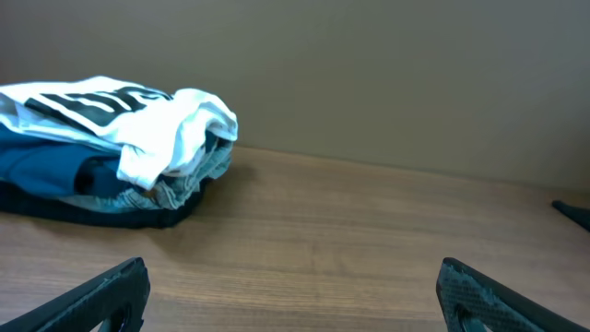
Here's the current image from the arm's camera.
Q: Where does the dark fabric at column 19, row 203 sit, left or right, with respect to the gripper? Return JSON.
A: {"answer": "left"}
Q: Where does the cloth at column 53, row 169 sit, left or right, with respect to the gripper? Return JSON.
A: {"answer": "left"}
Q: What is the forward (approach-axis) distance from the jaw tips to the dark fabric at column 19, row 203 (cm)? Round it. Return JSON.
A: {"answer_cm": 21}
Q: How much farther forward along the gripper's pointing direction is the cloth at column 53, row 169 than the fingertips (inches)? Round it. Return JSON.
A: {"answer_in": 8}
